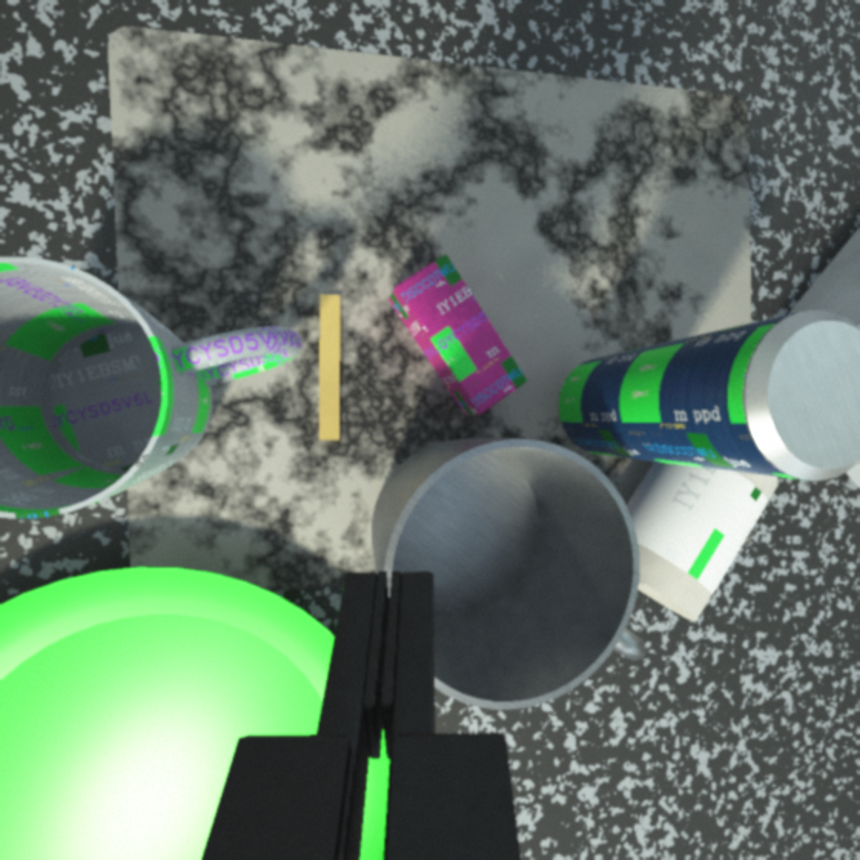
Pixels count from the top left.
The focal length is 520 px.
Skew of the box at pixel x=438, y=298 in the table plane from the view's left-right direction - 55°
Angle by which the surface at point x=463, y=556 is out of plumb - 90°
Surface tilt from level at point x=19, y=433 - 86°
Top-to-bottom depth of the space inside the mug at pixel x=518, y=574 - 8.1 cm
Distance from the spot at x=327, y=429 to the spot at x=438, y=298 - 8.2 cm
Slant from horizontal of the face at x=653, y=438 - 90°
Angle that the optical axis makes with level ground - 78°
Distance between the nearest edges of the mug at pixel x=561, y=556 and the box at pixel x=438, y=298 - 1.1 cm
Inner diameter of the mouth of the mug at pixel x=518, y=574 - 9.4 cm
